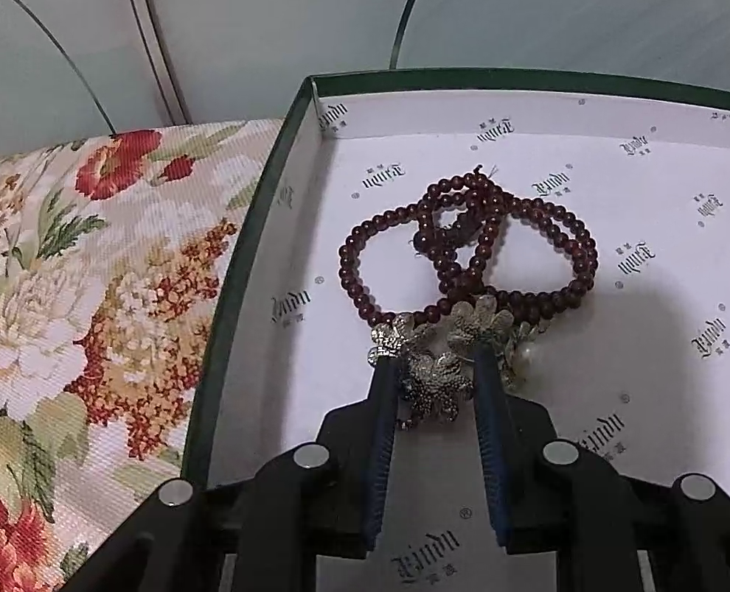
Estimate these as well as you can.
the surface at (167, 19) depth value: 8.6 in
camera depth of the surface at (76, 347): 6.1 in
dist the surface at (375, 202) to the surface at (216, 398): 4.1 in
the surface at (505, 450) depth from viewpoint: 3.1 in
the surface at (216, 398) depth from viewpoint: 4.1 in
sensor-to-surface at (440, 344) distance: 4.8 in
lens-to-surface at (564, 480) distance: 2.7 in
